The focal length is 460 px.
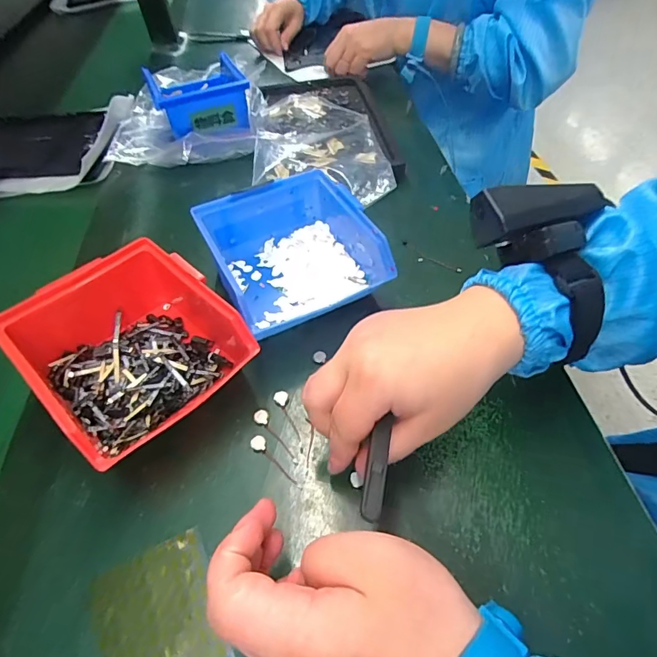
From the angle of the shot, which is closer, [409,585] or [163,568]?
[409,585]

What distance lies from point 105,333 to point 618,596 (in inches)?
14.74

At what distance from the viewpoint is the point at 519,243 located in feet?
0.858

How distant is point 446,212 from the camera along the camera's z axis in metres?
0.459

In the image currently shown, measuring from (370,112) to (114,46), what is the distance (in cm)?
84.4

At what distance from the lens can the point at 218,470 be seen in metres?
0.296

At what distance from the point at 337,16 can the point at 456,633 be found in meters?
0.977

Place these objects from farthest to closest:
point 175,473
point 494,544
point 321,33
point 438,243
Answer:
point 321,33, point 438,243, point 175,473, point 494,544

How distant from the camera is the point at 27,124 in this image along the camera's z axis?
626 mm

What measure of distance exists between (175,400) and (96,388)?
5.9 centimetres

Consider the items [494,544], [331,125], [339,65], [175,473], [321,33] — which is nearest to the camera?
[494,544]

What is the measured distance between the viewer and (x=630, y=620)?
23.2cm

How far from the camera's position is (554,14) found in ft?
1.790

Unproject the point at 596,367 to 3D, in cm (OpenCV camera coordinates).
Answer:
(17.1, 2.5, 29.2)

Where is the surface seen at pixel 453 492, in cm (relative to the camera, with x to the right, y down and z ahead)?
(7.5, 9.9, 27.7)

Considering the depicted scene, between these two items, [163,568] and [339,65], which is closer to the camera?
[163,568]

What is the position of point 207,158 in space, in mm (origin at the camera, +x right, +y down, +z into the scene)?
(-142, -199, 538)

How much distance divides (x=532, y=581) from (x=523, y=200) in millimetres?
208

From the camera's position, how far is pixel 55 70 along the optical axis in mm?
1134

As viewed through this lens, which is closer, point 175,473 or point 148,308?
point 175,473

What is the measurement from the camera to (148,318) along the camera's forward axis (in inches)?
14.68

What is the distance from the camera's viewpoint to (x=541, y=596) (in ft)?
0.790

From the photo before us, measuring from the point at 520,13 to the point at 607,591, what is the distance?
0.609 m
